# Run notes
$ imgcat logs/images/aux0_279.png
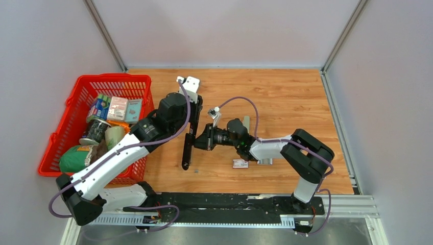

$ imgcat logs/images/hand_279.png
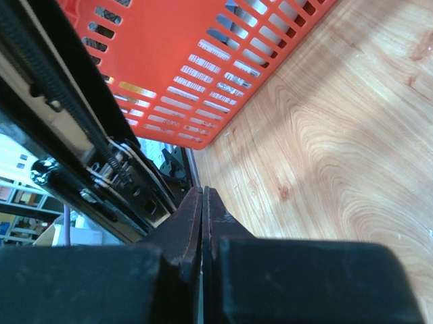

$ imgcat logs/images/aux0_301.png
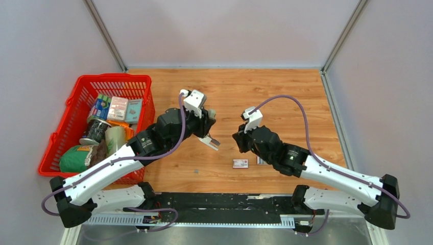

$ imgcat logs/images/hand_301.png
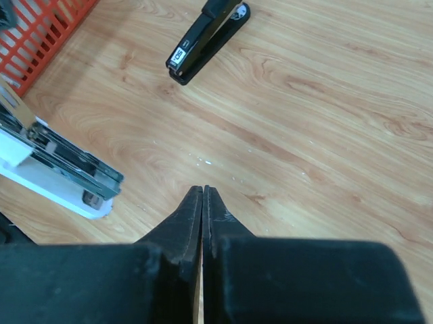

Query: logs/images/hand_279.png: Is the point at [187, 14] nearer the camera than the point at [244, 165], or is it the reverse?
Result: the point at [187, 14]
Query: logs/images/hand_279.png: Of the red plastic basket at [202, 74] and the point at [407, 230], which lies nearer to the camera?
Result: the point at [407, 230]
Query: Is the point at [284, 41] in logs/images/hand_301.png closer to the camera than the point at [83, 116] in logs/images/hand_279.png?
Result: no
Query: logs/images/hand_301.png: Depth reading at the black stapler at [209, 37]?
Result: 38.6 centimeters
